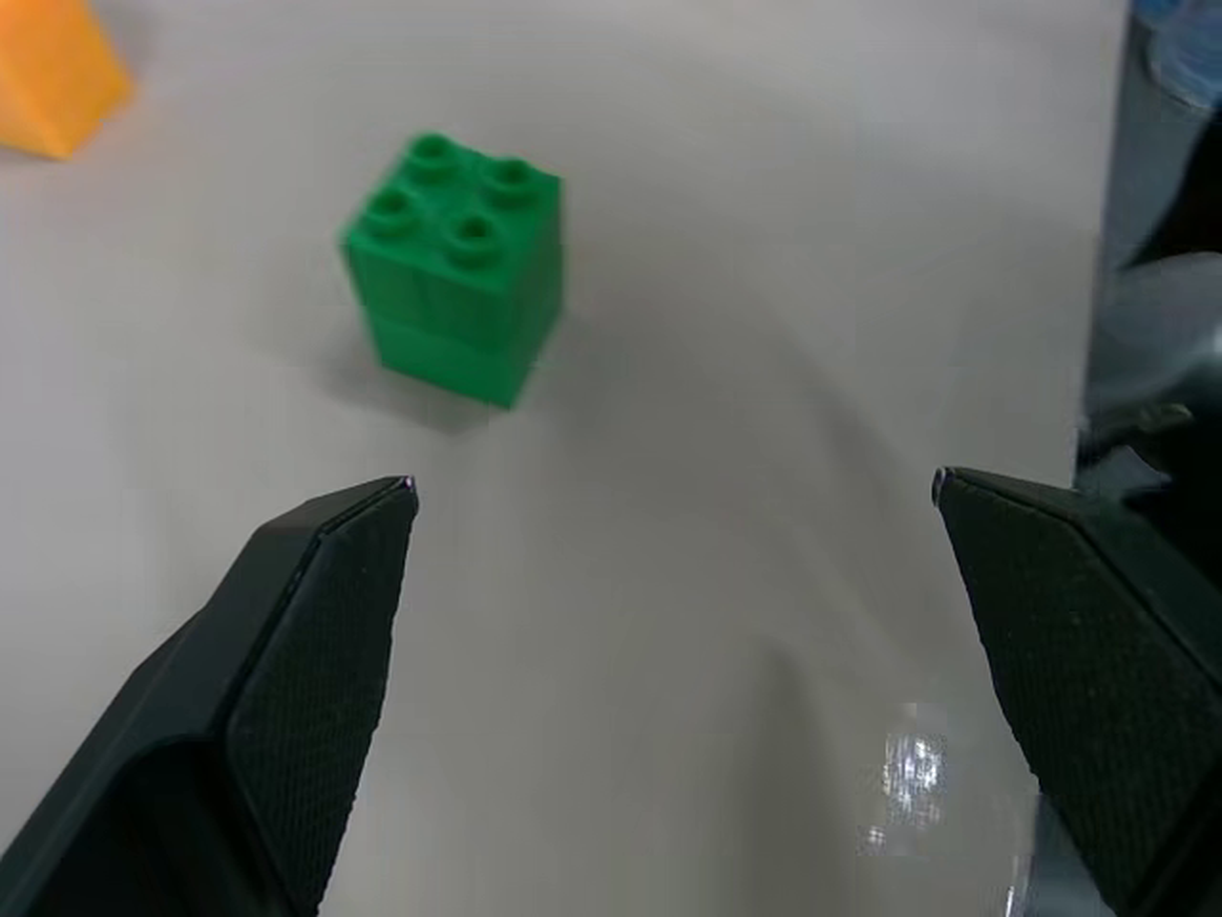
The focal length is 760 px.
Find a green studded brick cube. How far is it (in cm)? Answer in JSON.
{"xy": [451, 247], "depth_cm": 13.3}
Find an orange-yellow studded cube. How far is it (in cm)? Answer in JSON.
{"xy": [65, 81], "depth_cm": 18.4}
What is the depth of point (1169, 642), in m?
0.061
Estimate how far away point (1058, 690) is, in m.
0.075
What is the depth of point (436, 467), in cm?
15.9
